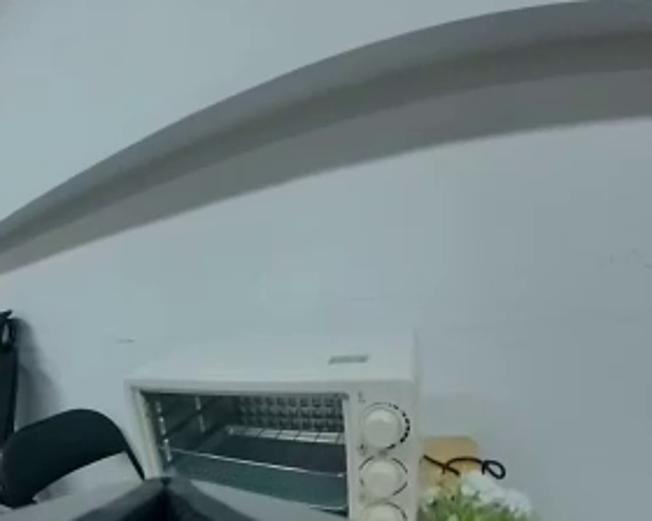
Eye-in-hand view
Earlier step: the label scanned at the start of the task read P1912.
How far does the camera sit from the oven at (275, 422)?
683 mm
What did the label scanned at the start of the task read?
The label read P1912.
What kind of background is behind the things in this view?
They are in front of a plain, pale wall, apparently indoors.
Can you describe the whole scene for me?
A white toaster oven with round knobs stands in front of a pale wall, with a wire rack visible inside it. A black chair back is to its left, and some greenery with white flowers is to its right. A curved grey band runs across the upper part of the view.
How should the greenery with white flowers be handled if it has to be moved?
Hold it gently from its base or container, if it has one, so the leaves and flowers aren't crushed.
